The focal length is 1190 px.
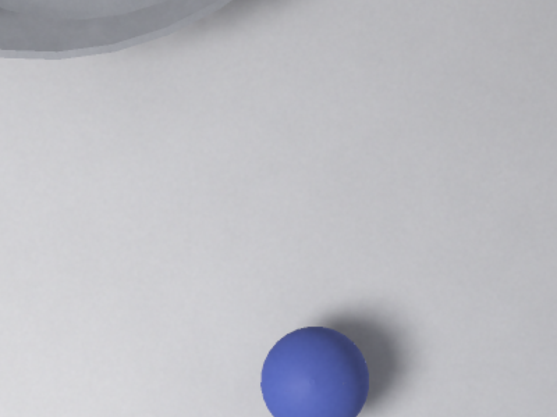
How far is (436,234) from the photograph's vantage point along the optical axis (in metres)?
0.459

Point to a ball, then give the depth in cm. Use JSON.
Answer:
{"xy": [315, 381], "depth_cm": 41.6}

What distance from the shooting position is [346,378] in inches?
16.52

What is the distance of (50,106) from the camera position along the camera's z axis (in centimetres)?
47.9

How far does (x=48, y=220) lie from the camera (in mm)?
473
